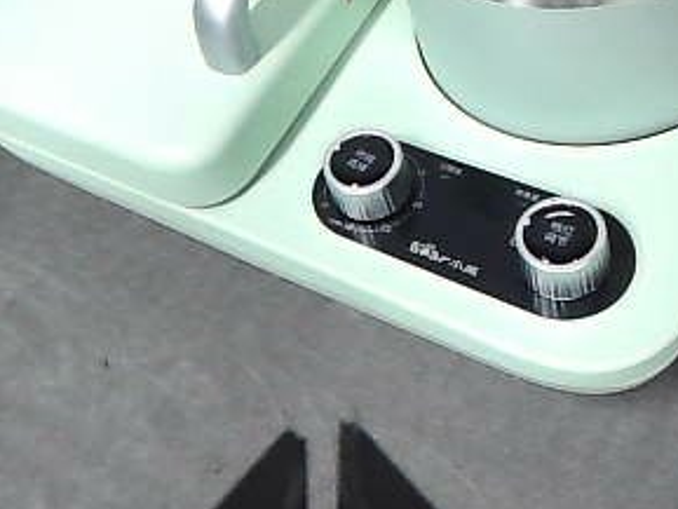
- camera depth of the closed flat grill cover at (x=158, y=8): 0.469m
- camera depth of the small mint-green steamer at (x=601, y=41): 0.367m
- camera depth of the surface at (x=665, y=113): 0.404m
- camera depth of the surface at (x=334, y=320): 0.469m
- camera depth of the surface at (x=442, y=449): 0.428m
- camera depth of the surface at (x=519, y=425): 0.425m
